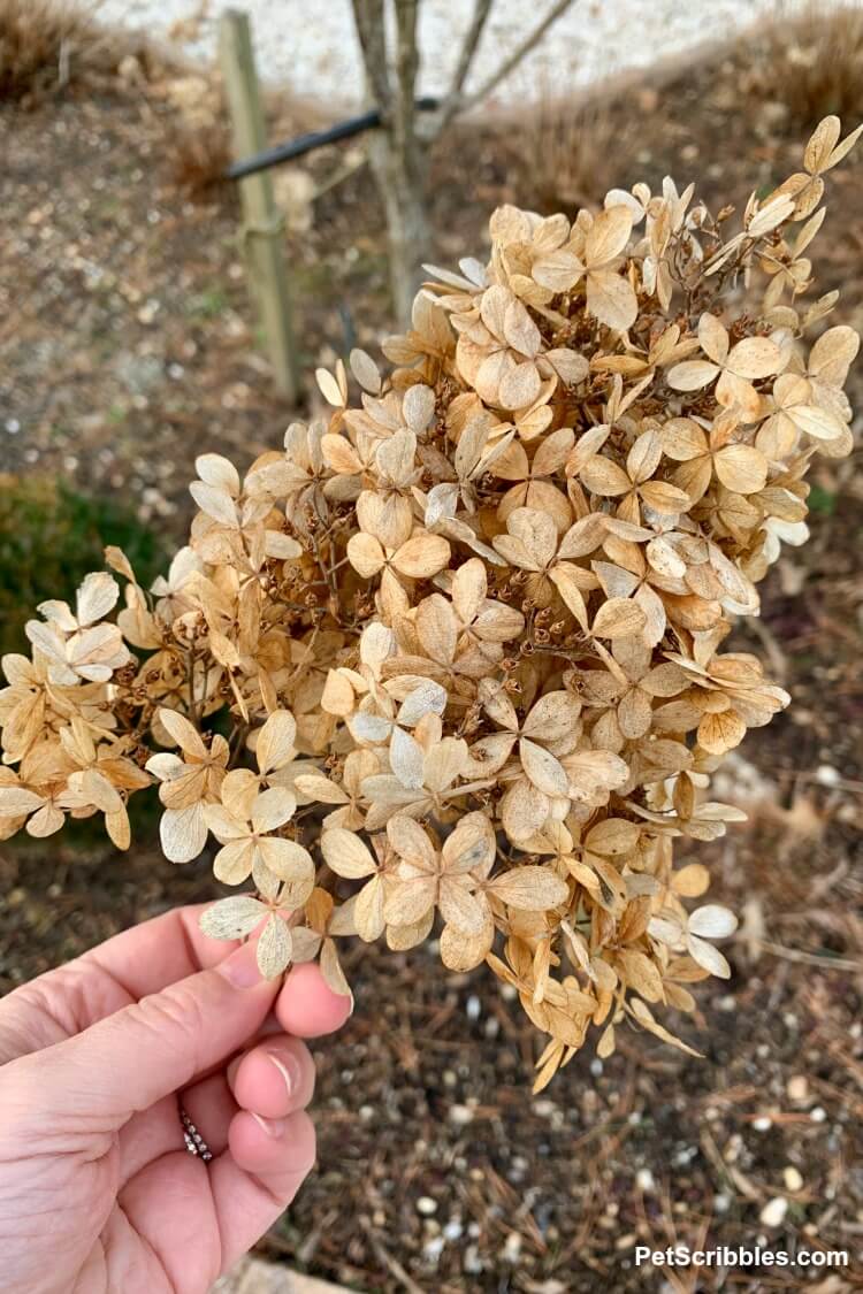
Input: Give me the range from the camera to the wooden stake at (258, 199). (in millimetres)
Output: 2450 mm
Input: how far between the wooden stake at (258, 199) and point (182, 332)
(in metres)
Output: 0.374 m
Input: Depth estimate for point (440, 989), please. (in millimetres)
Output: 2027 mm
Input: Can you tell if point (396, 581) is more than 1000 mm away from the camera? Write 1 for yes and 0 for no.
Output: 1
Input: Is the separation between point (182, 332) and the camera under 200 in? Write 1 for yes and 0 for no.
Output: 1
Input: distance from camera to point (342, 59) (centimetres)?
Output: 319.9 cm
